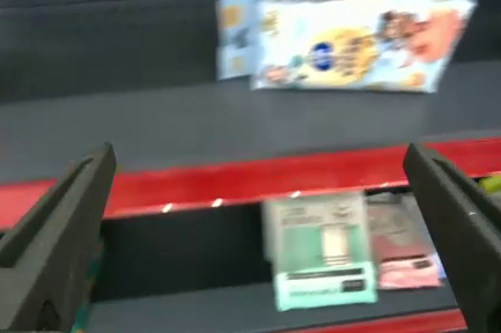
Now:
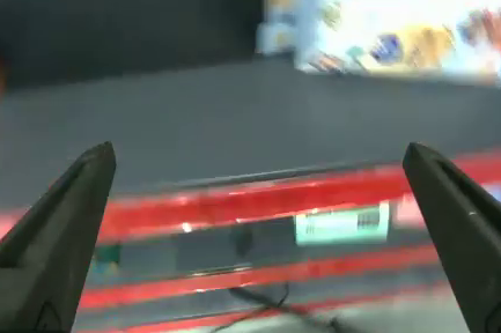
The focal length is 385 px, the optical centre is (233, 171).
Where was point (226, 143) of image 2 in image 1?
[182, 136]
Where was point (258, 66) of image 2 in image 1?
[219, 86]
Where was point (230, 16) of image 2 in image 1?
[198, 57]
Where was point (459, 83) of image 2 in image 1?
[398, 95]
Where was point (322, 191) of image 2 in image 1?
[271, 172]
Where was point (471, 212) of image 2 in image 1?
on the gripper
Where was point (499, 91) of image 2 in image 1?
[433, 100]
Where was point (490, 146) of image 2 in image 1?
[428, 135]
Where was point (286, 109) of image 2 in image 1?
[240, 113]
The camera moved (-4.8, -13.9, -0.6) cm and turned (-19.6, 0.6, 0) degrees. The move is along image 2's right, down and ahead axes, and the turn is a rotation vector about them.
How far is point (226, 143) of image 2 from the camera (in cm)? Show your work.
Match in image 1: (182, 136)
Lens distortion: small
Corrected for the turn = (182, 136) rotated by (19.6, -0.6, 0) degrees = (173, -7)
Shift in y = -7 - 143 = -150 px
Pixels from centre = -7 - 171 = -178 px
Depth = (focal length · move down - pixels from centre · move ahead) / shift = (385 · (-13.9) - (-178) · (-0.6)) / (-150) = (-5351.5 - 106.8) / (-150) = -5458.3 / (-150) = 36.4 cm
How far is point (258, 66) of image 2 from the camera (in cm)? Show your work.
Match in image 1: (219, 86)
Lens distortion: small
Corrected for the turn = (219, 86) rotated by (19.6, -0.6, 0) degrees = (212, -70)
Shift in y = -70 - 66 = -136 px
Pixels from centre = -70 - 171 = -241 px
Depth = (focal length · move down - pixels from centre · move ahead) / shift = (385 · (-13.9) - (-241) · (-0.6)) / (-136) = (-5351.5 - 144.6) / (-136) = -5496.1 / (-136) = 40.4 cm
